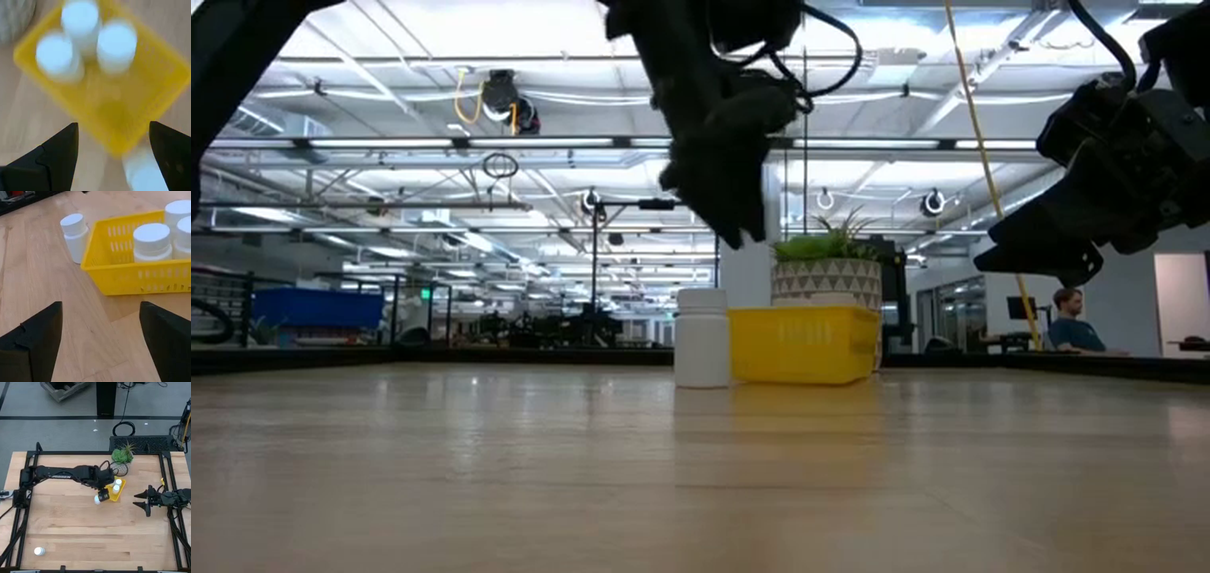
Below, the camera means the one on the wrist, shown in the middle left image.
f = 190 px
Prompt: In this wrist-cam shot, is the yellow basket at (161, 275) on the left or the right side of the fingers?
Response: right

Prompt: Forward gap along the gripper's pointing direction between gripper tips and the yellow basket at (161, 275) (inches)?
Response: 4

